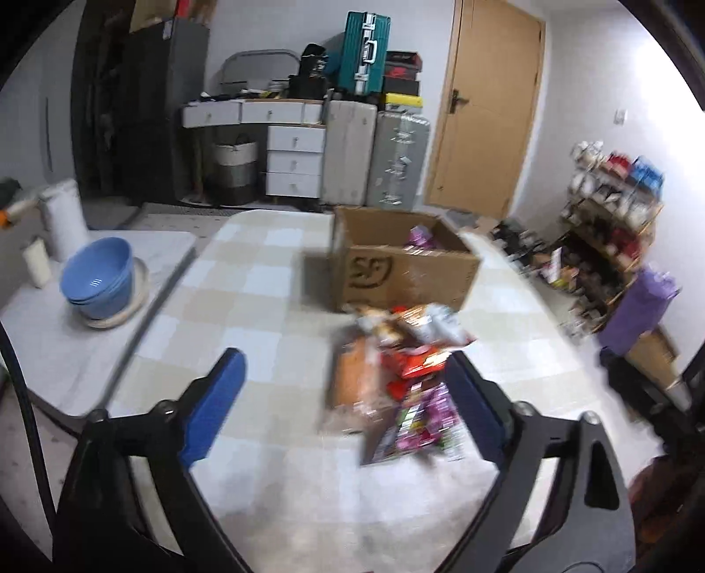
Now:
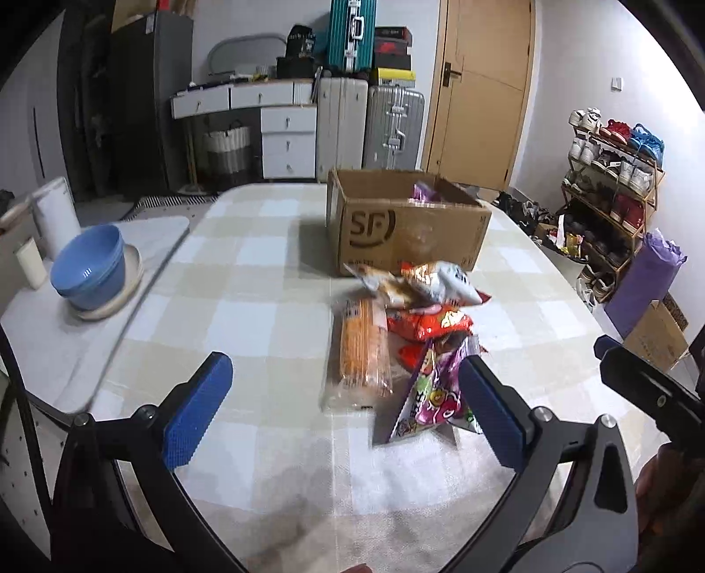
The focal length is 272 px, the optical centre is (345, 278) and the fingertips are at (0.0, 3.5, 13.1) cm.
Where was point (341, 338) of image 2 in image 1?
[336, 371]
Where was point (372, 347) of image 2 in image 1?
[364, 380]
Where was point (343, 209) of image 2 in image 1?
[345, 252]
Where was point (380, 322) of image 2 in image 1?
[372, 359]
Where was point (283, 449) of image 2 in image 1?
[280, 464]
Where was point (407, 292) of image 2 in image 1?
[399, 332]
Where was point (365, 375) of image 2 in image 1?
[356, 404]
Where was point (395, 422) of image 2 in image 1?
[380, 446]
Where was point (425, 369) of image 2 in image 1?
[409, 402]
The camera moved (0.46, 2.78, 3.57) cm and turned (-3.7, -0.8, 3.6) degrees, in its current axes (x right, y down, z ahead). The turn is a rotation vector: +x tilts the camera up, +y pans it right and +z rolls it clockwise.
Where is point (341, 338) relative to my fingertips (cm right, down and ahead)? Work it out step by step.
Match in image 1: (336, 371)
Lens distortion: too large to triangulate
Estimated depth ≈ 31.1 cm
Right of the camera = (x - centre x) × depth / focal length = (341 - 345) × 31.1 / 272 = -0.5 cm
Down from the camera = (y - centre y) × depth / focal length = (338 - 278) × 31.1 / 272 = 6.9 cm
Offset = (right, down, depth) - fingertips = (-0.5, 6.9, 31.1) - (0.0, 3.5, 13.1) = (-0.5, 3.4, 18.0) cm
Between the fingers? no
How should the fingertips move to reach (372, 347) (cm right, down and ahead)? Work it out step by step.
Match in image 1: (364, 380)
Lens distortion: too large to triangulate
Estimated depth ≈ 26.7 cm
Right of the camera = (x - centre x) × depth / focal length = (372 - 345) × 26.7 / 272 = 2.7 cm
Down from the camera = (y - centre y) × depth / focal length = (347 - 278) × 26.7 / 272 = 6.8 cm
Offset = (right, down, depth) - fingertips = (2.7, 6.8, 26.7) - (0.0, 3.5, 13.1) = (2.7, 3.3, 13.6) cm
Between the fingers? no
